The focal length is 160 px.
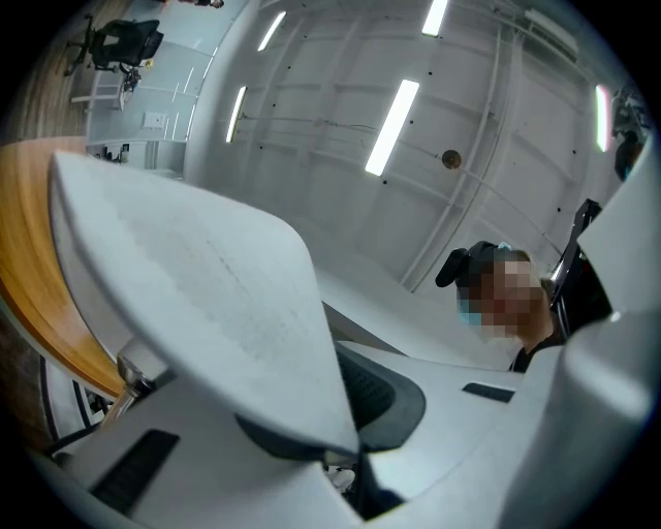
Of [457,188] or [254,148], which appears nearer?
[457,188]

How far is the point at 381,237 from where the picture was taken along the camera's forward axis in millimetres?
2291

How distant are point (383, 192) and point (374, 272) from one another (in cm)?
117.9

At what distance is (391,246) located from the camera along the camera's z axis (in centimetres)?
224.7

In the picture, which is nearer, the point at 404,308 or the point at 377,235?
the point at 404,308

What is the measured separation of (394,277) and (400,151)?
1.828 metres

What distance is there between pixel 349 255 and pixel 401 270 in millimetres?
830

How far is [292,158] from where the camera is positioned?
2.575m

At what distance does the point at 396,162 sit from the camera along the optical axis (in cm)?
184.8

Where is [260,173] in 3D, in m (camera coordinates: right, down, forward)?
(-1.500, -2.003, 2.971)

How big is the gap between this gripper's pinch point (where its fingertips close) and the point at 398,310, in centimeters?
193.6

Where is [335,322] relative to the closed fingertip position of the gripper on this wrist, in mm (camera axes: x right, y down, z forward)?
(50, 531, 1386)

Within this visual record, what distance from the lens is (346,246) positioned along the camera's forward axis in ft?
8.559

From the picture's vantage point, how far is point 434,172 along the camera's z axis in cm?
163.4

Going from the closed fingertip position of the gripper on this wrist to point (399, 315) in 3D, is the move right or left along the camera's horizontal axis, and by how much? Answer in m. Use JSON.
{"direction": "right", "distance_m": 0.823}

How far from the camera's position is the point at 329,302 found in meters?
1.510

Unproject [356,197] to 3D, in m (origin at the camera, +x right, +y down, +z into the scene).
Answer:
(0.428, -1.037, 2.299)

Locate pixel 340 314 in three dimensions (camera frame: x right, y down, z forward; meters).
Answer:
(0.104, 0.480, 1.441)

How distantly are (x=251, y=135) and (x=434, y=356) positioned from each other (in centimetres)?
484.6

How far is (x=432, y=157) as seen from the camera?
158.5cm

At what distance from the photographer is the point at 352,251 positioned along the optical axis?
2539 millimetres

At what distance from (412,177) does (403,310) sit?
177.6 centimetres

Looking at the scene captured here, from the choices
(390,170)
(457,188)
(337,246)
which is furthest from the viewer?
(337,246)

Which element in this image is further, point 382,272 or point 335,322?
point 382,272

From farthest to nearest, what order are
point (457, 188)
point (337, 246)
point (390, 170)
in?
point (337, 246) → point (390, 170) → point (457, 188)

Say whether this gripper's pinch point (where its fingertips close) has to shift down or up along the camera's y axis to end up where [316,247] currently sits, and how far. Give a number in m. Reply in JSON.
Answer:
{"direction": "up", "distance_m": 0.312}

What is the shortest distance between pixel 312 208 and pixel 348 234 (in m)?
0.831
